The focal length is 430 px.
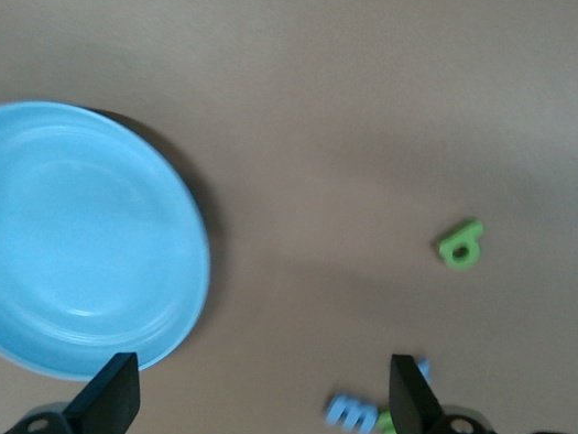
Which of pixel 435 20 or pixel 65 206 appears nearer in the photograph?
pixel 435 20

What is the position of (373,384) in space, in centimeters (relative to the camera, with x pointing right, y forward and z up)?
(6.6, 33.0, -13.0)

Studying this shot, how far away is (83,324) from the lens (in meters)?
0.32

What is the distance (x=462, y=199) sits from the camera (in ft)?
0.93

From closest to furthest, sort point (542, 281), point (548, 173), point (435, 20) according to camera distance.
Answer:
point (435, 20)
point (548, 173)
point (542, 281)

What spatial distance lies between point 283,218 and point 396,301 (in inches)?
4.02

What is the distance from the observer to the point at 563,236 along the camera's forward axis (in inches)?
11.26

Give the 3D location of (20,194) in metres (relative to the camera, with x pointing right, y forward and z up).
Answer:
(-0.188, 0.296, 0.016)

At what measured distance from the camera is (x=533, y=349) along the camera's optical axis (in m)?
0.31

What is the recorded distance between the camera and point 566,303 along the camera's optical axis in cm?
30.0

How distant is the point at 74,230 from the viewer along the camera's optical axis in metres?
0.30

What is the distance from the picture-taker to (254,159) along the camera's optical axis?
284mm

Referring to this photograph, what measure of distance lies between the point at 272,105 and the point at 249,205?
0.225 feet

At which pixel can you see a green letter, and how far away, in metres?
(461, 243), 0.285 metres

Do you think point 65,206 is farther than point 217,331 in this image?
No

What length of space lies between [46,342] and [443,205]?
1.007 feet

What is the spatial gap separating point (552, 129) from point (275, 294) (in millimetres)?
213

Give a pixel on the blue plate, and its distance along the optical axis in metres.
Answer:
(56, 235), 0.303 metres

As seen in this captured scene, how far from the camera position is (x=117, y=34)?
0.877 feet
